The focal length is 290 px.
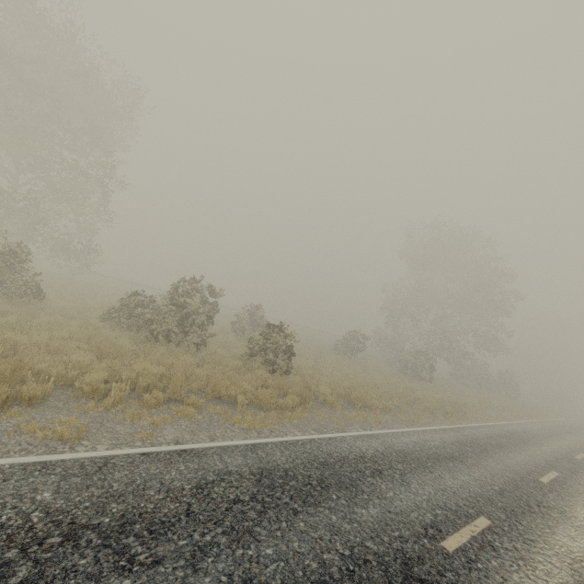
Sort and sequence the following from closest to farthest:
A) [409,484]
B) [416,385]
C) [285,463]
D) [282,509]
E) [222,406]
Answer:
[282,509], [285,463], [409,484], [222,406], [416,385]

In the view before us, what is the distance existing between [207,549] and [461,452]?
950cm

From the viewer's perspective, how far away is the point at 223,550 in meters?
3.47

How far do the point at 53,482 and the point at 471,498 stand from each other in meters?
7.98

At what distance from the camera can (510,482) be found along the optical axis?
326 inches

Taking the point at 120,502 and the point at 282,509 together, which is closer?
the point at 120,502

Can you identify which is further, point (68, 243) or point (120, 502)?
point (68, 243)

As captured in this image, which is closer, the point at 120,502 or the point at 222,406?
the point at 120,502

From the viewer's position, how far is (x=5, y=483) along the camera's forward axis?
361 centimetres

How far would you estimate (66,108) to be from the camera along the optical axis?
20.0 m

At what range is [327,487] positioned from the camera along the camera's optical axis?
5427 millimetres

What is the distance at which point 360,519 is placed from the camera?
4771mm

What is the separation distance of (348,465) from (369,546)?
238 cm

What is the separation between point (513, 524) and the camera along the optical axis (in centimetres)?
599

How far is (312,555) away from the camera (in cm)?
377

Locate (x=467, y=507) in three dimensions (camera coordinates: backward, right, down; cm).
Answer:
(-616, 368, 452)

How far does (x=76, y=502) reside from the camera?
3599mm

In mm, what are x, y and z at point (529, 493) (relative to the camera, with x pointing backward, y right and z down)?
(-7852, 6336, 5392)

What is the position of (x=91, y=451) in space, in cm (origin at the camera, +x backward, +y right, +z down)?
(-491, -335, 267)

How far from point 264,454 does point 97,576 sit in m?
3.58

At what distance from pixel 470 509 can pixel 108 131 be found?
1270 inches

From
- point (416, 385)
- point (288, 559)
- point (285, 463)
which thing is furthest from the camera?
point (416, 385)
